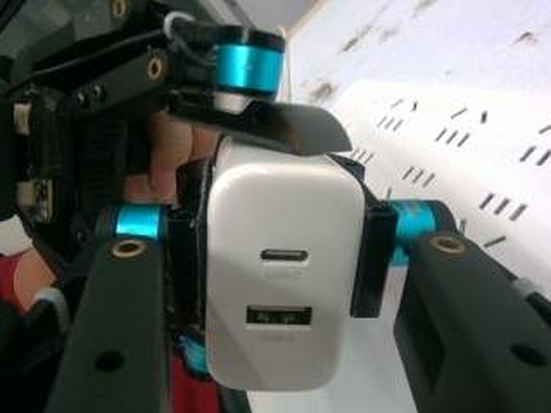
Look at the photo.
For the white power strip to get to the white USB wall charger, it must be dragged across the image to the left.
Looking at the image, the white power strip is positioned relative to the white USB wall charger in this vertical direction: up.
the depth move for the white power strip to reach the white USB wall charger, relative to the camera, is closer
